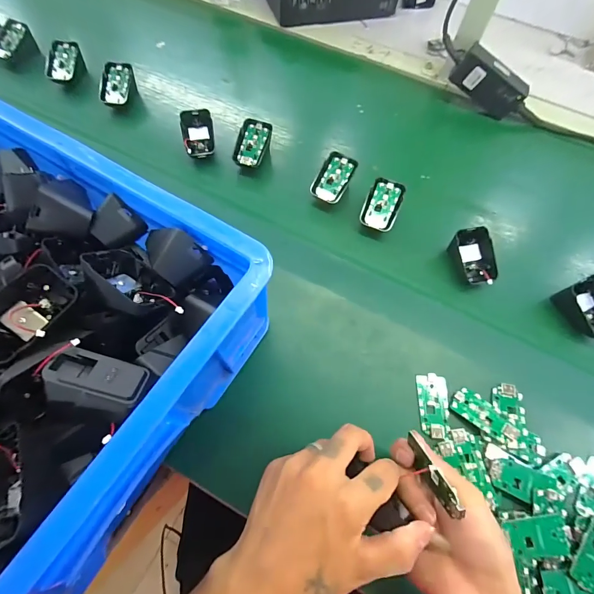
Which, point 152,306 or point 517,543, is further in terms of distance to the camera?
point 517,543

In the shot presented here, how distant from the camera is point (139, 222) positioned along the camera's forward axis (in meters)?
0.311

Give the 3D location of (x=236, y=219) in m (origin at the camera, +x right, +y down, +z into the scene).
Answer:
(-0.083, -0.105, 0.450)

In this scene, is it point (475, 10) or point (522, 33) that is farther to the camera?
point (522, 33)

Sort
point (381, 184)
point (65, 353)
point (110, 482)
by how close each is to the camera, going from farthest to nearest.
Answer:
point (381, 184), point (65, 353), point (110, 482)

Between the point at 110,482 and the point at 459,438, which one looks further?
the point at 459,438

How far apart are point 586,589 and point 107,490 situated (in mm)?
407

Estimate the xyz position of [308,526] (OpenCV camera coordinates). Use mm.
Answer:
(7, 143, 207)

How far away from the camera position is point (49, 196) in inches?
10.49

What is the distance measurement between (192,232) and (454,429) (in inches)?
12.72

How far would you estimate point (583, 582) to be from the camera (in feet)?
0.969

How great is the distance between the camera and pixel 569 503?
32.3 cm

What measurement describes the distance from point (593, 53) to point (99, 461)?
978 millimetres

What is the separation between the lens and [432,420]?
1.150 ft

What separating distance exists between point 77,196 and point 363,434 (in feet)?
1.028

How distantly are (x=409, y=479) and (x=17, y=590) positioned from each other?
0.249 metres

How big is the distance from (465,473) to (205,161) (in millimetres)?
516

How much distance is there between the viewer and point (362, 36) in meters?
0.645

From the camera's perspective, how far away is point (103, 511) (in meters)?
0.208

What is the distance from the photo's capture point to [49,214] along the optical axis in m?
0.273

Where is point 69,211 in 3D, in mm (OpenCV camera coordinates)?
(-191, -72, 279)

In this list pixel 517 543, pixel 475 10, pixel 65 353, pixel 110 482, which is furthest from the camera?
pixel 475 10

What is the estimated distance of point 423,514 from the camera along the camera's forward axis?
0.245m
